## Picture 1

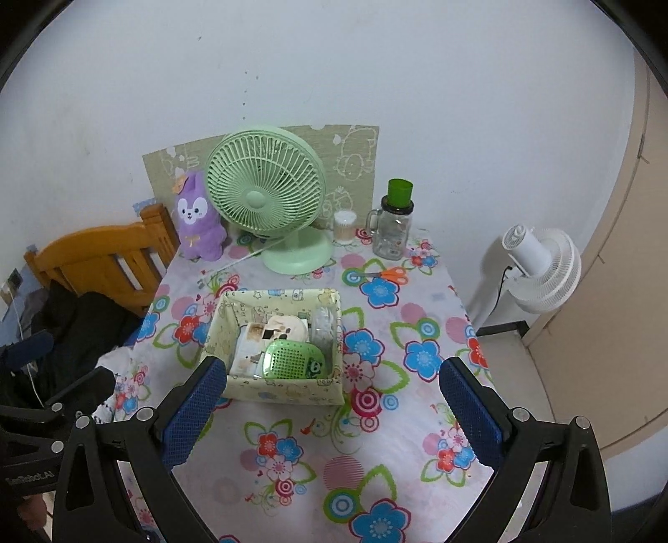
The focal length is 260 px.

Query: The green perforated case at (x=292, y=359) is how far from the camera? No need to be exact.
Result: That's 36 centimetres.
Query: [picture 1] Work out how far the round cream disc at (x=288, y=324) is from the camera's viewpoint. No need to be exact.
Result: I'd estimate 41 centimetres.
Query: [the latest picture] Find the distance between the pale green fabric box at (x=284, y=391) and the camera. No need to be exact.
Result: Estimated at 31 centimetres.
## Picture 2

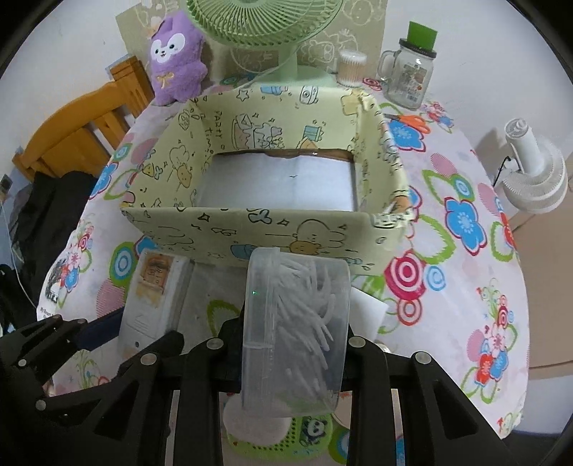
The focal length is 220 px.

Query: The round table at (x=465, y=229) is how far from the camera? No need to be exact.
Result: Depth: 21 centimetres.
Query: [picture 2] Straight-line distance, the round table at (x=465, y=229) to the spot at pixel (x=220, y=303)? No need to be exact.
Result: Best guess: 30 centimetres.
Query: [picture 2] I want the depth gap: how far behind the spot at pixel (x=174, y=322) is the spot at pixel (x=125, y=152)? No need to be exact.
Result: Depth difference is 18 centimetres.
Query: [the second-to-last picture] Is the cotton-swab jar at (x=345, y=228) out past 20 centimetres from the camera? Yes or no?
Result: yes
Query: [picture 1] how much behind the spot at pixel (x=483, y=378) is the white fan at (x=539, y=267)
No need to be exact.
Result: Around 19 centimetres deeper.
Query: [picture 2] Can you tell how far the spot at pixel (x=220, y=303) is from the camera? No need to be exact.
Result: Estimated at 19 centimetres.
